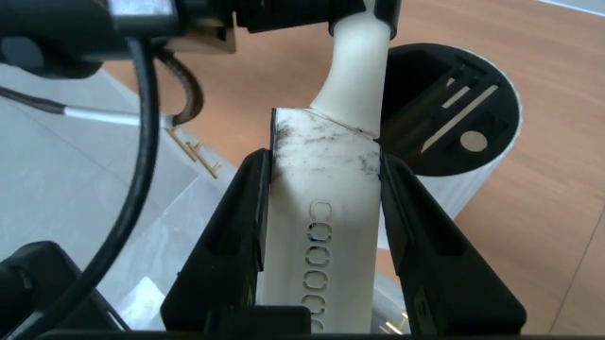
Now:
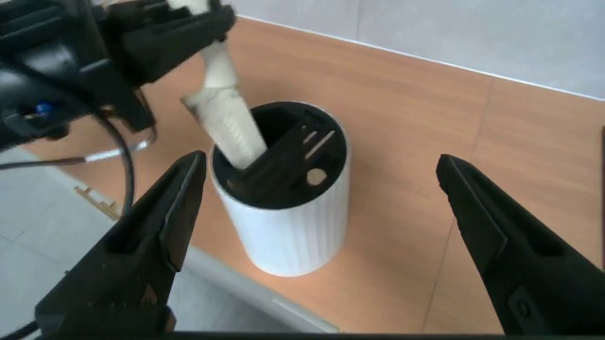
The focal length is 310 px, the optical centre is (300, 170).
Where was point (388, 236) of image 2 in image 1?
[510, 222]
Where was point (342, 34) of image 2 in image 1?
out of view
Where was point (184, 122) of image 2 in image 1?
[275, 66]
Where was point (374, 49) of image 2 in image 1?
out of view
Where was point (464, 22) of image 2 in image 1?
out of view
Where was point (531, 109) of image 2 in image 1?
out of view
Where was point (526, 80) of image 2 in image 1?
out of view
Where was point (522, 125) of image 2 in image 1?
out of view
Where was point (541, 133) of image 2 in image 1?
out of view
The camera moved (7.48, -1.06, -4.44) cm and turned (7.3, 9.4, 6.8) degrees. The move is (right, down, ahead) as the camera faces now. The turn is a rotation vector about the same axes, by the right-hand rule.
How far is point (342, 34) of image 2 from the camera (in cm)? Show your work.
Match in image 1: out of view, so can't triangulate
Depth by eye ≈ 70.9 cm
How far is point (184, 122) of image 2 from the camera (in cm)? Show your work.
Match in image 1: (275, 66)
Lens distortion: small
Corrected for the turn = (275, 66) rotated by (-7.3, -9.4, -6.8) degrees = (214, 113)
Parallax in x = 214 - 184 = 30 px
Pixels from centre = 214 - 300 = -86 px
Depth = (focal length · move right - pixels from centre · move ahead) / parallax = (310 · 7.48 - (-86) · (-4.44)) / 30 = (2318.8 - 381.84) / 30 = 1936.96 / 30 = 64.6 cm
